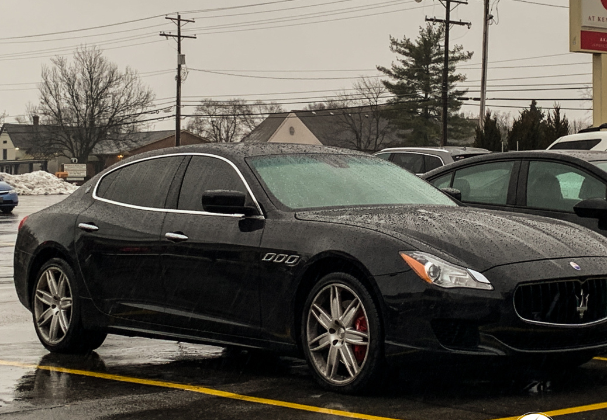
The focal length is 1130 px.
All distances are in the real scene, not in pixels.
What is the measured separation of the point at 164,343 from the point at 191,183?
1.81m

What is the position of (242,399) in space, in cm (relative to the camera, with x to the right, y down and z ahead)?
(-36, 111, 662)

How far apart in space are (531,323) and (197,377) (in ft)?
7.71

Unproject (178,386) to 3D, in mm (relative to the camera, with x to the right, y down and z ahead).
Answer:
(-789, 1116, 7149)

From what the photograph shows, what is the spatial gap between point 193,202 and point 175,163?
50 centimetres

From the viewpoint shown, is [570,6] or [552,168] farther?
[570,6]

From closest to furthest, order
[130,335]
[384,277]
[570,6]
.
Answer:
[384,277] < [130,335] < [570,6]

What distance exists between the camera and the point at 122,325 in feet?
26.7

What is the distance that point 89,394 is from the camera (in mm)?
6922

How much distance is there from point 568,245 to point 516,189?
2934 millimetres

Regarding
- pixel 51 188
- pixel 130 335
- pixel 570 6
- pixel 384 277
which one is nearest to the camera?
pixel 384 277

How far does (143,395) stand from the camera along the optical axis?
6.85 metres

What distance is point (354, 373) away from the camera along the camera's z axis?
21.6ft

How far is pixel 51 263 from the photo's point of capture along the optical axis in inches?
345

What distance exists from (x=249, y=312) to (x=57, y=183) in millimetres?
64285

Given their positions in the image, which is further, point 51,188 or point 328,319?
point 51,188

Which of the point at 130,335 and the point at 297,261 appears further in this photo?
the point at 130,335

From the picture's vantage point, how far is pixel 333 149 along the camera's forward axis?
8.43 metres

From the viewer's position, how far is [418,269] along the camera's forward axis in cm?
639

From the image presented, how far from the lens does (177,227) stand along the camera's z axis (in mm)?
7806

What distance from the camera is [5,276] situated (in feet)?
50.1

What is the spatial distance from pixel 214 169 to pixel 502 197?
3.10m

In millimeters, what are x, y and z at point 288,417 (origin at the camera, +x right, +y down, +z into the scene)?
(-80, 1118, 6084)
